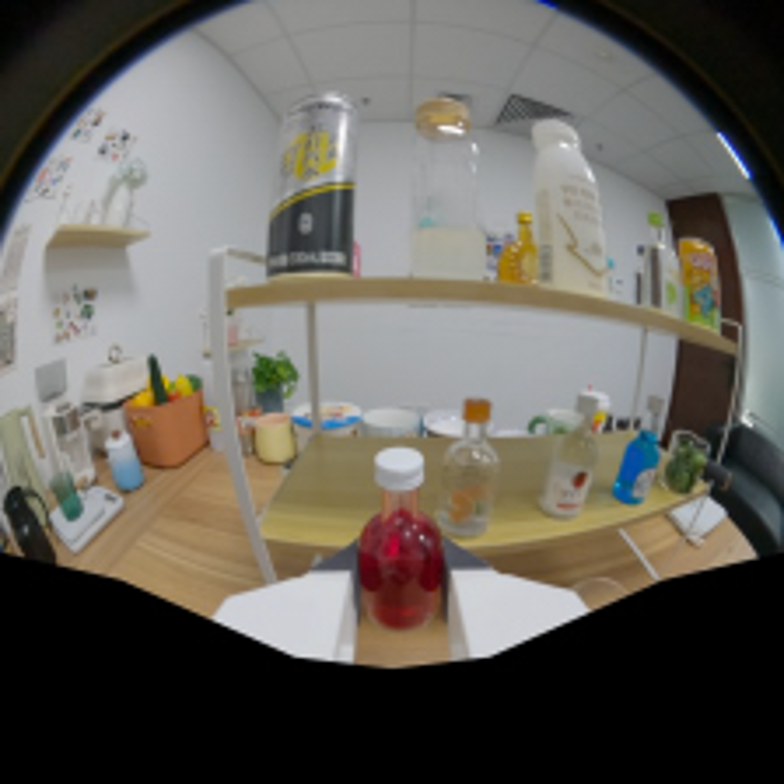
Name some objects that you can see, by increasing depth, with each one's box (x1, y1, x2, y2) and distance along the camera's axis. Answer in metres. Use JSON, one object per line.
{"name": "black silver can", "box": [266, 91, 357, 280], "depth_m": 0.139}
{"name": "white plastic bottle", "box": [532, 119, 609, 298], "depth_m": 0.142}
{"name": "clear glass bottle", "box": [413, 98, 486, 280], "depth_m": 0.156}
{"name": "clear glass bottle", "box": [438, 399, 500, 539], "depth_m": 0.182}
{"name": "clear glass bottle", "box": [539, 402, 606, 518], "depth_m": 0.191}
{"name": "blue bottle", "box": [612, 430, 658, 504], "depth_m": 0.195}
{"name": "yellow glass bottle", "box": [497, 214, 539, 284], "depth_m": 0.259}
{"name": "orange basket", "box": [122, 392, 206, 469], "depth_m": 0.508}
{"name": "green potted plant", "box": [252, 350, 301, 413], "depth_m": 1.317}

